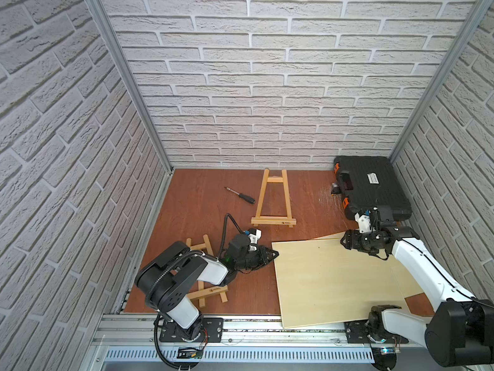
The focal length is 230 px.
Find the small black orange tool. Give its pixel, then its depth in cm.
(335, 190), 113.1 cm
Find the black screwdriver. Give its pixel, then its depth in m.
(249, 199), 1.090 m
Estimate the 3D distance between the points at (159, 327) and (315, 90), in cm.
104.1
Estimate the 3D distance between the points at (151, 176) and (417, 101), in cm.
125.1
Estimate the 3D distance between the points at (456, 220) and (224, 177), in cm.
99.1
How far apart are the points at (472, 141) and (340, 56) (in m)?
0.53
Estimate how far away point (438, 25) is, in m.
0.76
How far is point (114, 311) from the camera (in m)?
0.84
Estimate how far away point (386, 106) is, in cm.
100.0
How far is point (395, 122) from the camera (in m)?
1.06
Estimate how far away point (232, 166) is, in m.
1.26
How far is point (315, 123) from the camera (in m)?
1.07
